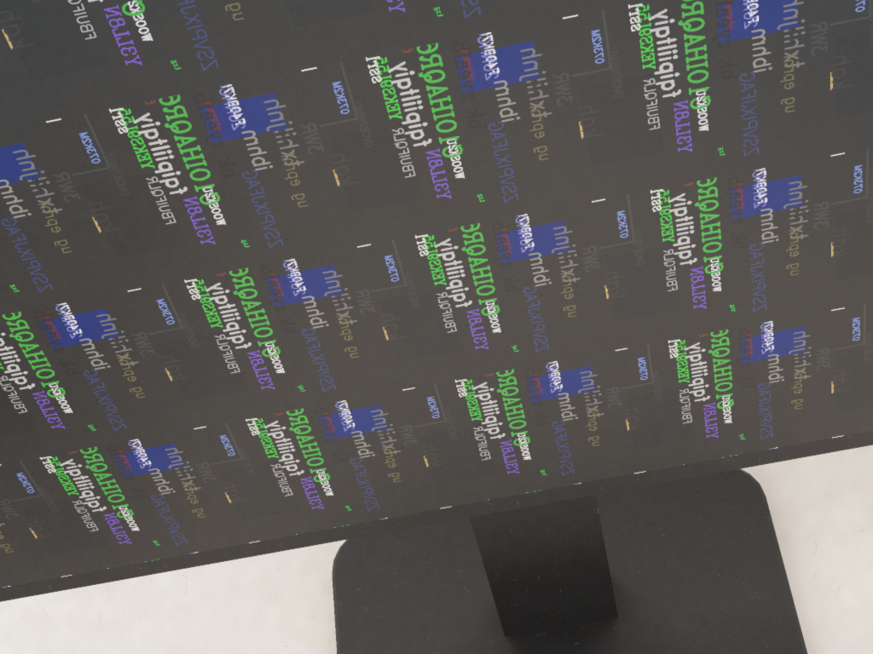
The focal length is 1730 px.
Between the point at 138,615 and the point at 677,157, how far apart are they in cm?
43.4

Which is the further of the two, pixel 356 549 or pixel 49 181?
pixel 356 549

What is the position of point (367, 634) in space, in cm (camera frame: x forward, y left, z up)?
(84.1, 3.3, -15.0)

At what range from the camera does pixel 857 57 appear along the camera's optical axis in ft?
1.82

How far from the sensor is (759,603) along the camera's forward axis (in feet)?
2.67

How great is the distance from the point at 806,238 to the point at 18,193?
0.901ft

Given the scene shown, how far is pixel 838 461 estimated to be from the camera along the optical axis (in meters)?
0.87

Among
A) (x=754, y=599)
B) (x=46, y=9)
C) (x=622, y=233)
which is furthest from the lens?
(x=754, y=599)

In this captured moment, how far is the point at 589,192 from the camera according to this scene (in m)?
0.59

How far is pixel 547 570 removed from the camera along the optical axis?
0.79 m

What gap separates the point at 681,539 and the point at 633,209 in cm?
29.0

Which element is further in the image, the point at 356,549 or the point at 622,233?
the point at 356,549

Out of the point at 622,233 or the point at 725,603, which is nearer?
the point at 622,233

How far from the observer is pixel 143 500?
69.9 cm

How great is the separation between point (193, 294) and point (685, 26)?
19.6cm

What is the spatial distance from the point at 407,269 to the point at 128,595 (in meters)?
0.36

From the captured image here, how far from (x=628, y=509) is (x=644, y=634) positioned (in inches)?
2.80

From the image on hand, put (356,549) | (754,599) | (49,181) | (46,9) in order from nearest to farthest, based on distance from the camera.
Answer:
(46,9)
(49,181)
(754,599)
(356,549)

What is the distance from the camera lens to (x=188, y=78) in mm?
535

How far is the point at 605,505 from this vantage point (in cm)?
86.4

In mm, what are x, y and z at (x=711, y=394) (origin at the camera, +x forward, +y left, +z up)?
(681, -109, -27)

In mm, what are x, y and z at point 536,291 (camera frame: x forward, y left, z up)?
(625, -36, 13)

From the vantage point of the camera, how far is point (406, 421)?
0.68m
